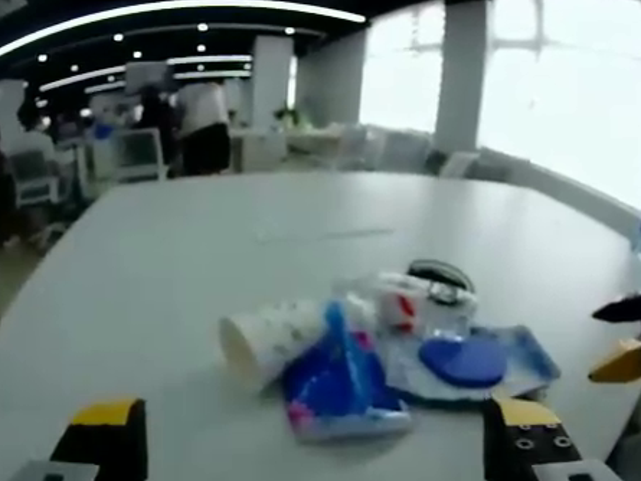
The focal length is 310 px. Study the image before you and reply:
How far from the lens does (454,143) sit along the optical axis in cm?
283.3

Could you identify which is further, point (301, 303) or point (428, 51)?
point (428, 51)

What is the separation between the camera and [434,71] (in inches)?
117.43

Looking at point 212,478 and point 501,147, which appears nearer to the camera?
point 212,478

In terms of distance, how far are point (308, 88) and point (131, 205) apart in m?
5.909

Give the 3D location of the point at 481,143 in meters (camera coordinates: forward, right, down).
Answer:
(2.527, 1.521, -0.957)

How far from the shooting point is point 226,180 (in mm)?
982

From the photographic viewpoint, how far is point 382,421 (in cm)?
20.3

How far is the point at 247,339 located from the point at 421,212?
683 millimetres

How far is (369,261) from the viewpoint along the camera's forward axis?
504mm

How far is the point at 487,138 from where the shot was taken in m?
2.452

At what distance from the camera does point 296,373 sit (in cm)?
25.6

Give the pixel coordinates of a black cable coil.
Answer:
(441, 277)

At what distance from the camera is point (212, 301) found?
0.366 m

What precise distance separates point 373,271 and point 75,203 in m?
3.321

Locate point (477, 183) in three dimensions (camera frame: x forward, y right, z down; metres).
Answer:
(1.446, 0.821, -0.316)

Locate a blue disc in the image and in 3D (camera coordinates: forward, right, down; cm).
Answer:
(468, 360), at (28.0, 15.9, 12.3)

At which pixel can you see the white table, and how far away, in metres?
(202, 267), 0.446 metres

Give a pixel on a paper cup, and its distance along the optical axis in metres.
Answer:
(270, 339), 0.233 metres

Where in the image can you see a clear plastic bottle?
[424, 310]

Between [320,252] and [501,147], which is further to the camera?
[501,147]

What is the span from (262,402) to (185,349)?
10.8 cm

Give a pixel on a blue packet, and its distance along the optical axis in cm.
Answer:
(337, 385), 22.8 cm
